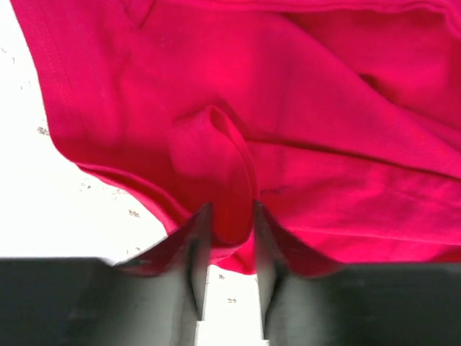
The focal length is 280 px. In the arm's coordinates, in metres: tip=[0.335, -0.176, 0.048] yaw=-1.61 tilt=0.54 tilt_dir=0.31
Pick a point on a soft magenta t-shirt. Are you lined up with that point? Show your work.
Soft magenta t-shirt: pixel (314, 108)
Where the gripper would land: (237, 194)
Offset right in the image: about 0.039 m
Offset up in the image: about 0.050 m
Image right, in the arm's axes = (cos(yaw), sin(yaw)) = (cos(-1.61), sin(-1.61)) = (-0.039, -0.999)
Image up, in the arm's axes = (-sin(yaw), cos(yaw)) = (0.999, -0.039)
Move = offset right * image right + offset up * image up = 0.039 * (-0.039, -0.999) + 0.050 * (0.999, -0.039) = (0.048, -0.041) m
New position = tip + move = (0.335, -0.176) + (0.048, -0.041) = (0.383, -0.217) m
Length of the move = sqrt(0.048^2 + (-0.041)^2) = 0.063 m
Lined up (within 0.02 m)? 0.063 >= 0.02, so no
